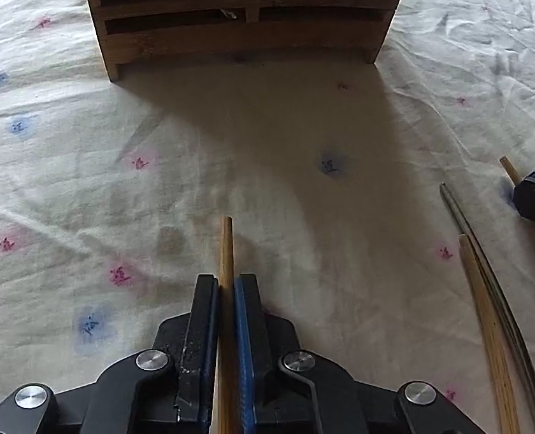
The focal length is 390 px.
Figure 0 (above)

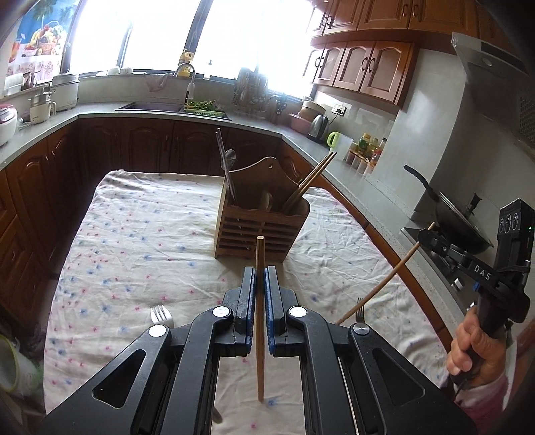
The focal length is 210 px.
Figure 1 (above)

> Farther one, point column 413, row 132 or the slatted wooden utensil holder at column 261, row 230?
point column 413, row 132
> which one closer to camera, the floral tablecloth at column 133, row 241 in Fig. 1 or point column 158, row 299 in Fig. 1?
point column 158, row 299 in Fig. 1
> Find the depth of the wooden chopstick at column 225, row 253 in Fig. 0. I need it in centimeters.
13.1
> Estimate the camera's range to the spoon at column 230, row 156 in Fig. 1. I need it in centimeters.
32.1
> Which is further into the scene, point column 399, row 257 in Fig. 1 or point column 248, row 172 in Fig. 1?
point column 399, row 257 in Fig. 1
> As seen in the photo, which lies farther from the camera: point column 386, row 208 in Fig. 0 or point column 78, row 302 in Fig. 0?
point column 386, row 208 in Fig. 0
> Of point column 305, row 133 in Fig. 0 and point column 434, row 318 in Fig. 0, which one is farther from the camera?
point column 305, row 133 in Fig. 0
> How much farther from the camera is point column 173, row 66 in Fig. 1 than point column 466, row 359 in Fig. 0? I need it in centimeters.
124.5
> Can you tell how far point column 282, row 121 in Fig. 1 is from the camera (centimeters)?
168.9
